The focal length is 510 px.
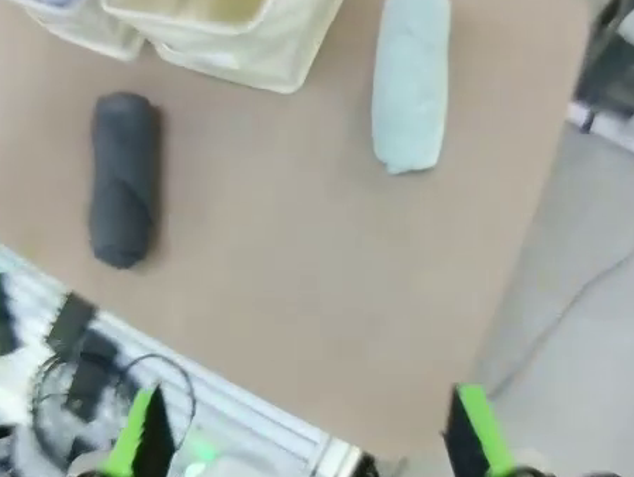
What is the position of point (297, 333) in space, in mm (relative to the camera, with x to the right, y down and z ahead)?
(-21, 104, 554)

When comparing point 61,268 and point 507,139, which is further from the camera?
point 61,268

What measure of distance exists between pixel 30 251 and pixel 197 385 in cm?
31.8

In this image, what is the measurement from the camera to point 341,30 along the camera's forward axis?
58.5cm

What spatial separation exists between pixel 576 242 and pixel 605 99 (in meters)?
0.42

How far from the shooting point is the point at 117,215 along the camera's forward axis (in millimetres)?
543

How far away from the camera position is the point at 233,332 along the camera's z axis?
1.874ft

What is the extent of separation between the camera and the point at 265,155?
23.12 inches

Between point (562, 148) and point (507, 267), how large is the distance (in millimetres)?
1055

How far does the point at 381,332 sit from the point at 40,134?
563 millimetres

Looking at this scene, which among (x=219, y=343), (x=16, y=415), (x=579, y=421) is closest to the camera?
(x=219, y=343)

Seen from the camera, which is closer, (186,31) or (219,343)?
(186,31)

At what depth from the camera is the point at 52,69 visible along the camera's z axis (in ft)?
2.26

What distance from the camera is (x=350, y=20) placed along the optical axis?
1.918ft

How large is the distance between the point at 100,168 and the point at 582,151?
1.32m

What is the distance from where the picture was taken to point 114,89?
653 millimetres

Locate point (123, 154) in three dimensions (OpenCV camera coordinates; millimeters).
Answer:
(-221, -98, 555)

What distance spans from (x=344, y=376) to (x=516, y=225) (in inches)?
9.59

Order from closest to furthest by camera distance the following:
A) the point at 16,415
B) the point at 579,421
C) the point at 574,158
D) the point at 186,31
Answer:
1. the point at 186,31
2. the point at 16,415
3. the point at 579,421
4. the point at 574,158

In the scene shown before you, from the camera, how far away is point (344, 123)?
0.57 metres

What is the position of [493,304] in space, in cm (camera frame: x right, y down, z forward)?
(18.4, 6.7, 51.0)

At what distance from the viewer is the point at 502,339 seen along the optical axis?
4.450ft

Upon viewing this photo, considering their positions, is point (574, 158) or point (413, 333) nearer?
point (413, 333)
